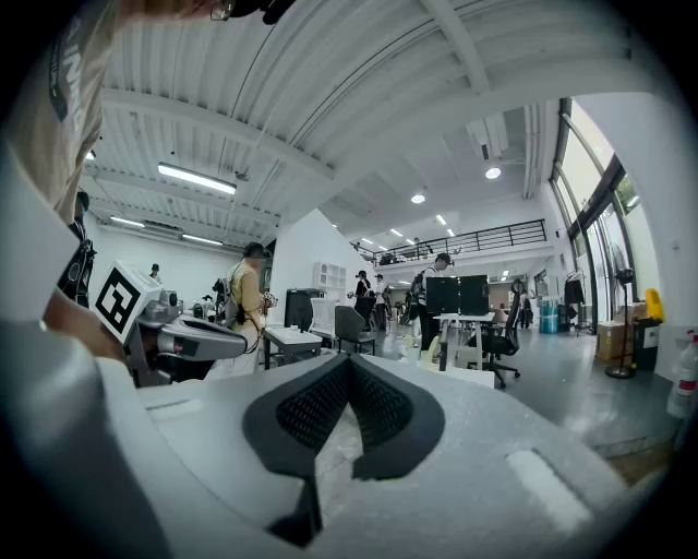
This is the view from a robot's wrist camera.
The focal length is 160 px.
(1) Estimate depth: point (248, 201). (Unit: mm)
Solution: approx. 2668 mm
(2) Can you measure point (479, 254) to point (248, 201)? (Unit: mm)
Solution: approx. 6704 mm
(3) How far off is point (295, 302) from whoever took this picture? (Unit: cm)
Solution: approx. 278.5 cm
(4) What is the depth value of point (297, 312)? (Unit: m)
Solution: approx. 2.728 m
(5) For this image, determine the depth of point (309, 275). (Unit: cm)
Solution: approx. 402.4 cm
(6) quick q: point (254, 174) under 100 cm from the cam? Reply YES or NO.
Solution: NO
